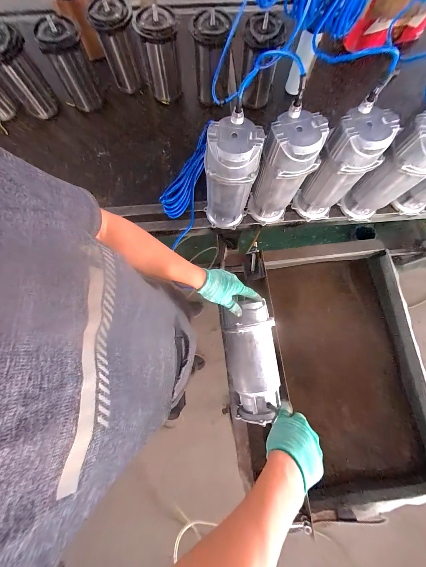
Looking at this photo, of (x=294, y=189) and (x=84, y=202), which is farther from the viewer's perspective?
(x=294, y=189)

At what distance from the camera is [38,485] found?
0.533 ft

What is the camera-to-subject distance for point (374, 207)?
26.39 inches

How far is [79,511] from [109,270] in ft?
0.798

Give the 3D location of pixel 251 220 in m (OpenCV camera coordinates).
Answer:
(0.131, -0.217, 0.738)

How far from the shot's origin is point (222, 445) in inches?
53.15

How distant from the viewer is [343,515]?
0.574 m

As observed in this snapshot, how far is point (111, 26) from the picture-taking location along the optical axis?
2.270 ft

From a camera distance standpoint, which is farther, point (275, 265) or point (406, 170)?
point (275, 265)

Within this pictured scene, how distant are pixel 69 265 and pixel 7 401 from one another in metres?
0.124

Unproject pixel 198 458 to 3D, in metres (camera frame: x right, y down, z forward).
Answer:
(-0.093, 1.099, 1.348)

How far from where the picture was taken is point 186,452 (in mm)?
1395

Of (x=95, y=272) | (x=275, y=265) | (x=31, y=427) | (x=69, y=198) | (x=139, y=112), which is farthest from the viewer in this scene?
(x=139, y=112)

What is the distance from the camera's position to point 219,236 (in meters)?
0.861

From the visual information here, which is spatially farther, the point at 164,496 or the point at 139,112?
the point at 164,496

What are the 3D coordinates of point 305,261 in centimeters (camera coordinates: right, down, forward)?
(32.7, -8.0, 76.0)

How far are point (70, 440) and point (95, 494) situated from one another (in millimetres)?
100

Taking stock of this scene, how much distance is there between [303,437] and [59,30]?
3.998 ft

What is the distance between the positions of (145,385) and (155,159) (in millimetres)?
912

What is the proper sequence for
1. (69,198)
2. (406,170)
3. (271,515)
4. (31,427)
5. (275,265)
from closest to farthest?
(31,427), (271,515), (69,198), (406,170), (275,265)

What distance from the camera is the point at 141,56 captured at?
0.745 meters

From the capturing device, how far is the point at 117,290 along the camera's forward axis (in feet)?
0.885

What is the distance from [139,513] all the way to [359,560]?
1.389 meters
